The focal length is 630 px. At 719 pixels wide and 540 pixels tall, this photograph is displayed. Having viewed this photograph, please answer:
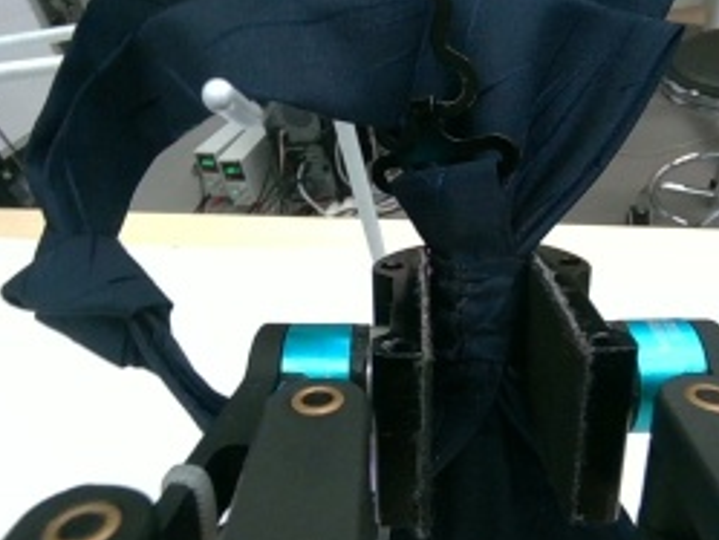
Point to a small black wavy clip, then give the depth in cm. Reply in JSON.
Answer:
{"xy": [463, 82], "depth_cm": 9.3}

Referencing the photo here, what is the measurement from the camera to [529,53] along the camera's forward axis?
3.68 inches

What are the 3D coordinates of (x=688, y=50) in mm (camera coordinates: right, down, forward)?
(588, -393, 1074)

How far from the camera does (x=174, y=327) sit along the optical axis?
39.8 cm

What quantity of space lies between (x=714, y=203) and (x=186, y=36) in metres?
1.451

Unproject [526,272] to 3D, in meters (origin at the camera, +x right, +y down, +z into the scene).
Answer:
(0.027, 0.000, 0.098)

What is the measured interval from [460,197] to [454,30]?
2.6 centimetres

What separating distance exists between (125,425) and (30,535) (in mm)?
307

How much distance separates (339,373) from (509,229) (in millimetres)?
35

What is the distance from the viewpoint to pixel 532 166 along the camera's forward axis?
0.098 meters

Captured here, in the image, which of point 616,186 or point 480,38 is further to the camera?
point 616,186

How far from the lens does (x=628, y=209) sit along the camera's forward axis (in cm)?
148.2

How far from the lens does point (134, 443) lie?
0.329 metres

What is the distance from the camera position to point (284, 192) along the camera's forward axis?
1.756 m

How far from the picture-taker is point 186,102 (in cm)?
9.8

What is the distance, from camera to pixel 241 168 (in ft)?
5.804

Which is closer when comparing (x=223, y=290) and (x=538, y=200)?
(x=538, y=200)

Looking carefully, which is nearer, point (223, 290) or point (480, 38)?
point (480, 38)
